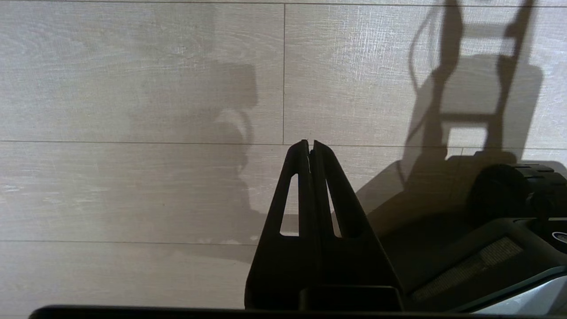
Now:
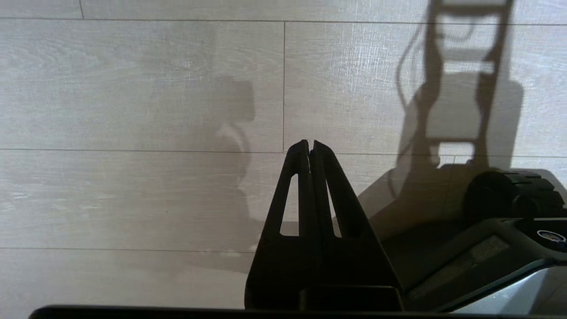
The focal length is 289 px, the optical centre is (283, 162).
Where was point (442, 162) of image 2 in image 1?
[449, 154]
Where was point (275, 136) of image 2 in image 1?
[275, 127]
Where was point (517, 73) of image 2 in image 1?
[535, 60]
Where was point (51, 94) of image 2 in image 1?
[36, 83]
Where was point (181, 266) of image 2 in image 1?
[179, 259]
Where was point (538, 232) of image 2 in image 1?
[553, 234]
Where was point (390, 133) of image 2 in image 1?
[395, 124]
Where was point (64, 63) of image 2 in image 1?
[47, 49]
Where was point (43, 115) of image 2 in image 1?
[29, 105]
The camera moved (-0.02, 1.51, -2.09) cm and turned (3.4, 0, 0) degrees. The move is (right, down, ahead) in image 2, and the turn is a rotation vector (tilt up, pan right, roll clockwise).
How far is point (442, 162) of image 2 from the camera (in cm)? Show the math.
Same point in image 1: (449, 154)
Lens distortion: small
Without the rotation = (449, 154) rotated by (-3.4, 0, 0) degrees = (449, 171)
Disparity in y = 171 − 162 = 9 px, too small to triangulate
Depth ≈ 47.8 cm
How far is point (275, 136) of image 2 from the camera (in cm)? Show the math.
Same point in image 1: (275, 127)
Lens distortion: small
Without the rotation = (275, 127) rotated by (-3.4, 0, 0) degrees = (275, 144)
Disparity in y = 144 − 136 = 8 px, too small to triangulate
Depth ≈ 46.7 cm
